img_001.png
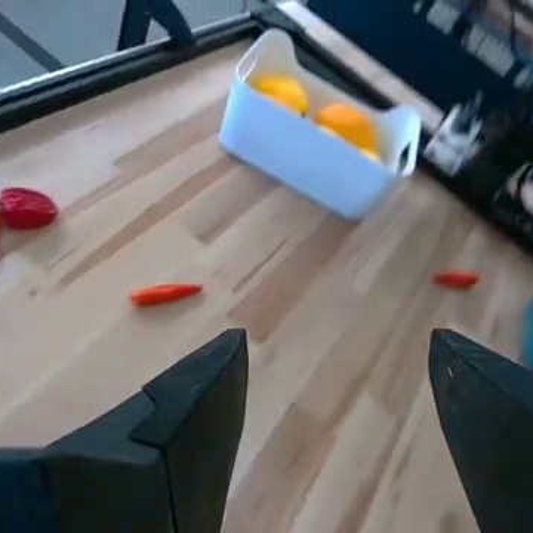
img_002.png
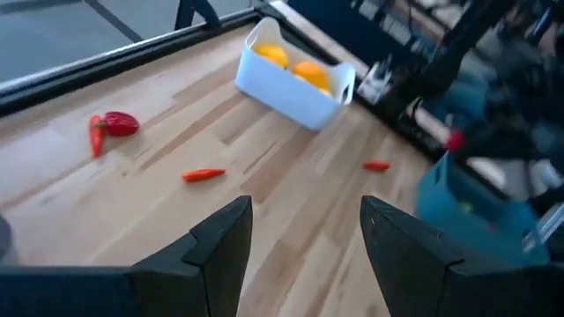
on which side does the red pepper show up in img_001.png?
left
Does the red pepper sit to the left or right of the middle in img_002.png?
left
